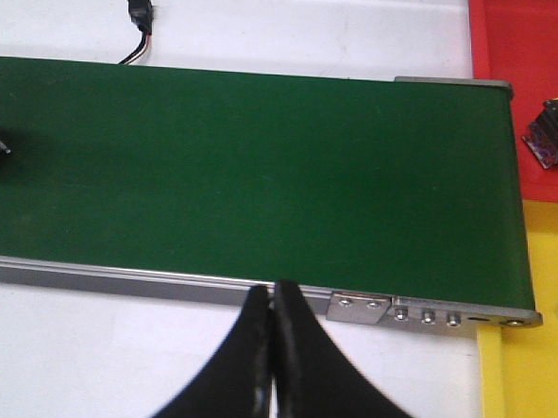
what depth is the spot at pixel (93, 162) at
11.8 inches
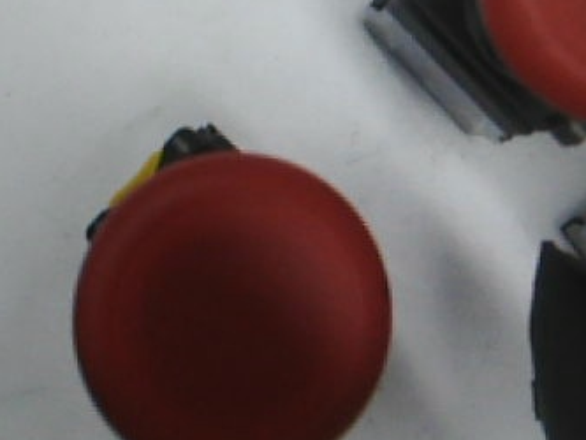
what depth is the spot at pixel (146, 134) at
6.9 inches
